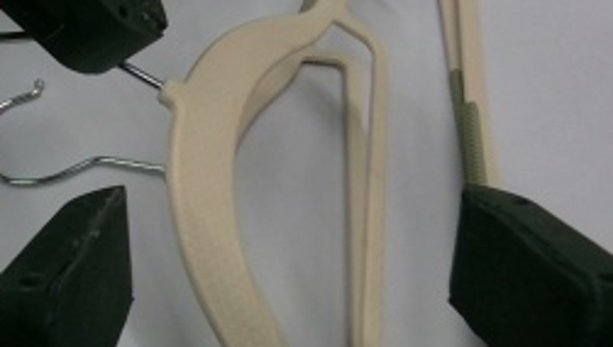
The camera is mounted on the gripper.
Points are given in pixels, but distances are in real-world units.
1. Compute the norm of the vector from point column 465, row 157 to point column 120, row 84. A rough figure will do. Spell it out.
Fifteen centimetres.
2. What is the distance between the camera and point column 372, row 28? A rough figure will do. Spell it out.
Twenty-seven centimetres.
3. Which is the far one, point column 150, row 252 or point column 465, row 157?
Point column 465, row 157.
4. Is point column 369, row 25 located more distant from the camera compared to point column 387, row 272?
Yes.
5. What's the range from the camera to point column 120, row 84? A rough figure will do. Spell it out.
Twenty-two centimetres.
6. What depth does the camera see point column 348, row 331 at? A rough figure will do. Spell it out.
Seventeen centimetres.
